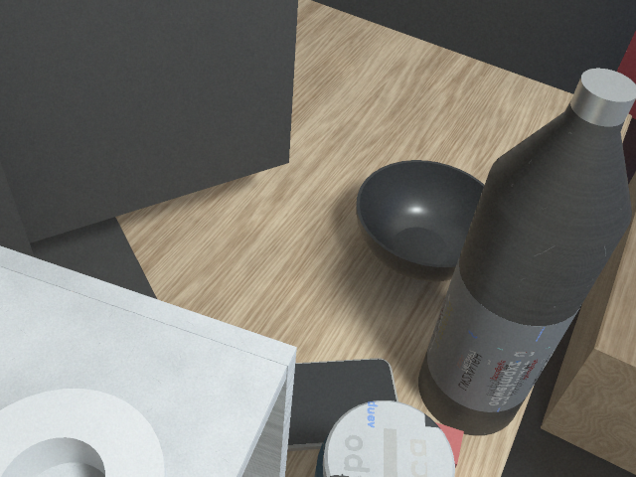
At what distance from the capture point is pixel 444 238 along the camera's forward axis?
2.262 ft

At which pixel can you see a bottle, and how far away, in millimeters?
(531, 258), 393 millimeters

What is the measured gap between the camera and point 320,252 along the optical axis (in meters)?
0.67

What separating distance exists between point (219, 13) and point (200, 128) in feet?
0.33

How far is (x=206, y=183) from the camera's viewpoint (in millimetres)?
607

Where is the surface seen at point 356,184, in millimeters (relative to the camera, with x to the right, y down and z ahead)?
(42, -59, 741)

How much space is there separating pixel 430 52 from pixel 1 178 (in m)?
0.64

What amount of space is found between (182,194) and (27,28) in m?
0.20

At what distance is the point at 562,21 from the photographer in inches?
98.28

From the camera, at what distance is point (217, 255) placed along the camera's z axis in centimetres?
65.8

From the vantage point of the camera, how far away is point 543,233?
37.8 centimetres

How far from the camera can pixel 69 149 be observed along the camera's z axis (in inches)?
20.15

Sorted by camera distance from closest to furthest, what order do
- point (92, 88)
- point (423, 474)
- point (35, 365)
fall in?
1. point (35, 365)
2. point (423, 474)
3. point (92, 88)

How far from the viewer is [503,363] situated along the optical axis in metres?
0.47

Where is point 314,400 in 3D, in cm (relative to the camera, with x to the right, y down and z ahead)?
(-0.3, 13.2, 55.1)

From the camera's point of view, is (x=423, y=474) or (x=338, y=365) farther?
(x=338, y=365)

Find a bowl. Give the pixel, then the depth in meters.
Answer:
(417, 217), 0.704 meters

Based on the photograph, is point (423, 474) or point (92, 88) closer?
point (423, 474)

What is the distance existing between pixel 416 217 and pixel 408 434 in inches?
13.04
